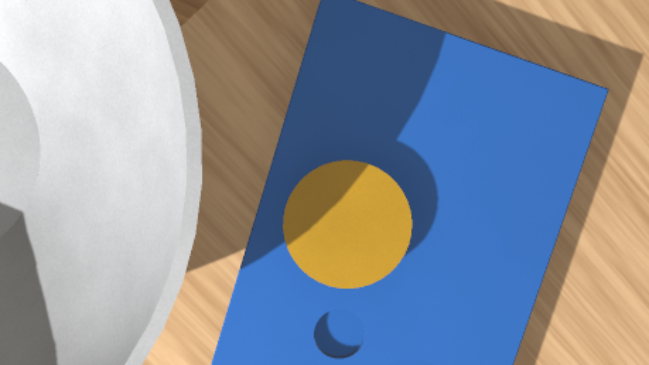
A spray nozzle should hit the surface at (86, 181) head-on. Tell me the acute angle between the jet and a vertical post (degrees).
35

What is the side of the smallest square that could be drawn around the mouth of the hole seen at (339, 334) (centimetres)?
1.8

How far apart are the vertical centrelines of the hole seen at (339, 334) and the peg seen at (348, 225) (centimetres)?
3.9

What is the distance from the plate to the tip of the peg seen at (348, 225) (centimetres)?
0.7

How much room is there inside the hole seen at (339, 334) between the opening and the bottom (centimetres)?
0.4

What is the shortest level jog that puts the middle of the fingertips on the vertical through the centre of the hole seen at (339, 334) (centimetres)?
1.2

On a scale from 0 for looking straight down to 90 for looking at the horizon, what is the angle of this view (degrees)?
3

